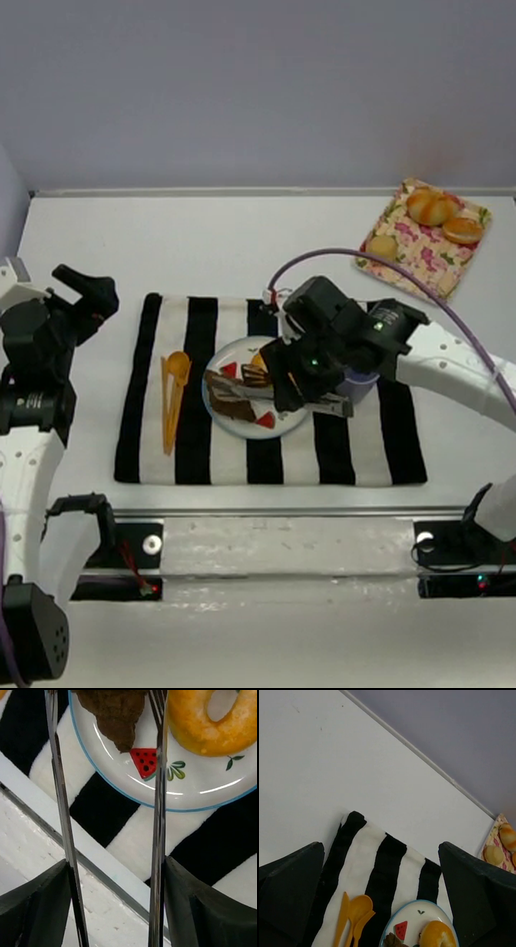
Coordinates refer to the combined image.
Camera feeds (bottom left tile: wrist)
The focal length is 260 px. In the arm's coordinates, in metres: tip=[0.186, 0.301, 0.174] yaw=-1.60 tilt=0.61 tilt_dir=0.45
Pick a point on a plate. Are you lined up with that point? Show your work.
Plate: at (198, 782)
Where the gripper would land, going straight down: (161, 805)
Error right in the picture ≈ 0.035 m
Error up in the picture ≈ 0.026 m
Picture right, in the arm's axes = (cos(yaw), sin(yaw)) = (cos(-1.60), sin(-1.60)) = (-0.029, -1.000)
Picture up, in the arm's axes = (-sin(yaw), cos(yaw)) = (1.000, -0.029)
Move = error right × picture right + error up × picture up = 0.035 × (-0.029, -1.000) + 0.026 × (1.000, -0.029) = (0.025, -0.036) m
Goal = tip + move = (0.186, 0.301) + (0.025, -0.036) = (0.211, 0.265) m
Distance to move = √(0.025² + (-0.036)²) = 0.044 m
Lined up (within 0.02 m)? 0.044 ≥ 0.02, so no
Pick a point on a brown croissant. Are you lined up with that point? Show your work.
Brown croissant: at (112, 697)
Where the gripper would land, going straight down: (161, 805)
Error right in the picture ≈ -0.029 m
Error up in the picture ≈ 0.095 m
Picture right, in the arm's axes = (cos(yaw), sin(yaw)) = (cos(-1.60), sin(-1.60)) = (-0.029, -1.000)
Picture up, in the arm's axes = (-sin(yaw), cos(yaw)) = (1.000, -0.029)
Move = error right × picture right + error up × picture up = -0.029 × (-0.029, -1.000) + 0.095 × (1.000, -0.029) = (0.096, 0.026) m
Goal = tip + move = (0.186, 0.301) + (0.096, 0.026) = (0.282, 0.327) m
Distance to move = √(0.096² + 0.026²) = 0.099 m
Lined up (within 0.02 m)? 0.099 ≥ 0.02, so no
